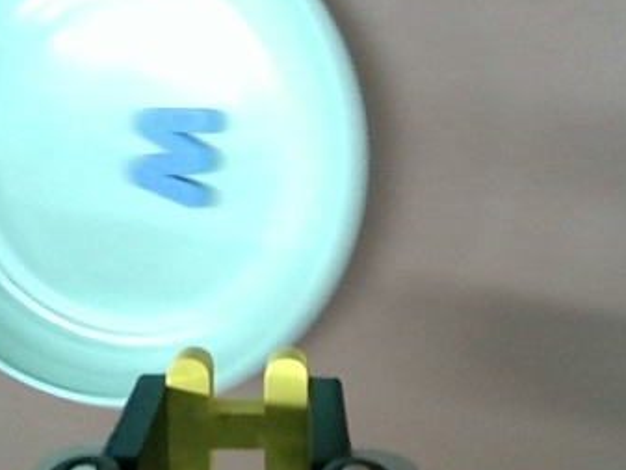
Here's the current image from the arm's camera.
For the yellow letter at (223, 428) versus the point at (602, 368), the deeper object is the point at (602, 368).
